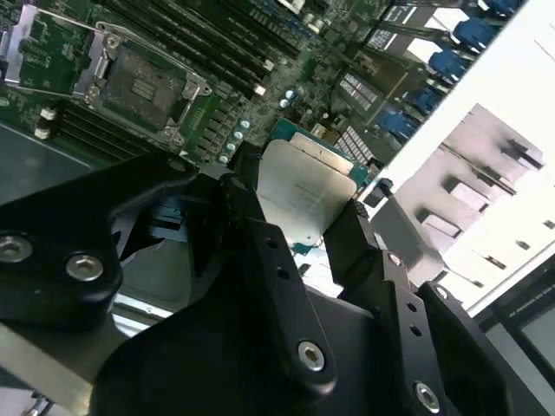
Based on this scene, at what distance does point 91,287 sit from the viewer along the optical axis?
0.198ft

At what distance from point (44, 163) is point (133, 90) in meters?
0.101

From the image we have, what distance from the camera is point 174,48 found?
0.289 metres

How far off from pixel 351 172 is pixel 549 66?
13.01 inches

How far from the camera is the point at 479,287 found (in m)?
0.497

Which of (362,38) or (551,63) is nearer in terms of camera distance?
(362,38)

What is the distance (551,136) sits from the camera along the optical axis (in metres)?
0.377

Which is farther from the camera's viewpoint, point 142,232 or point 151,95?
point 151,95

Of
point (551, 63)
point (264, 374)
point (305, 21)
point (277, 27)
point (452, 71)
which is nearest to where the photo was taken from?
point (264, 374)

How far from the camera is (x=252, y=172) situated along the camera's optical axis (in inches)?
5.31

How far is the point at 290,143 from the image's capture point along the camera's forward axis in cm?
14.0

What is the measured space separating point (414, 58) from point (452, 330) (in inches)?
11.02

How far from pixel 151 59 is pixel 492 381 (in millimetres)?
311

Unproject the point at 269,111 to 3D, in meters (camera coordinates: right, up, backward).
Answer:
(-0.007, 0.089, -0.324)

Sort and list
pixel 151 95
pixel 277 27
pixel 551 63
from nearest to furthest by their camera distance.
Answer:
pixel 277 27
pixel 151 95
pixel 551 63

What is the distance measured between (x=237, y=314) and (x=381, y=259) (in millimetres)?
63

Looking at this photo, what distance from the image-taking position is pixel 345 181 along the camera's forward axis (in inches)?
5.79

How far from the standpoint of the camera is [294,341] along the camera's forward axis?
64 mm

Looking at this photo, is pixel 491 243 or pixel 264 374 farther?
pixel 491 243

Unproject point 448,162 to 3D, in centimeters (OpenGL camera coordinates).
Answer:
(19.0, 4.7, -37.6)

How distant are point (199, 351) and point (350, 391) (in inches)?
1.23

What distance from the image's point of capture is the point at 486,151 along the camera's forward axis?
1.223ft

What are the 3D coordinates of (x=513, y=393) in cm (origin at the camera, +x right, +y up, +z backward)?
(5.9, -4.7, -8.4)
